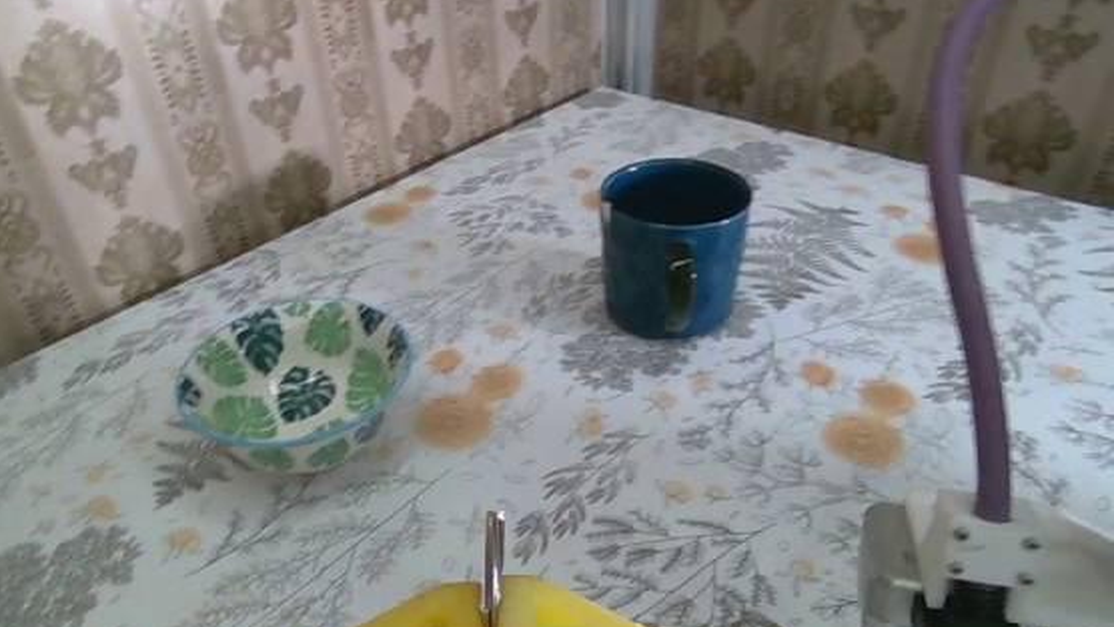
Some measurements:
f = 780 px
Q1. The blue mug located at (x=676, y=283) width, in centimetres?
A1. 8.0 cm

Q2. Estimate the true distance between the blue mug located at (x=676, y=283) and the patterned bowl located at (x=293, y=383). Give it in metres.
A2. 0.226 m

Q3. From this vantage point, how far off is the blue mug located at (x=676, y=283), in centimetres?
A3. 42.2 cm

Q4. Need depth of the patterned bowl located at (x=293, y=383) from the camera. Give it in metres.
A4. 0.459 m

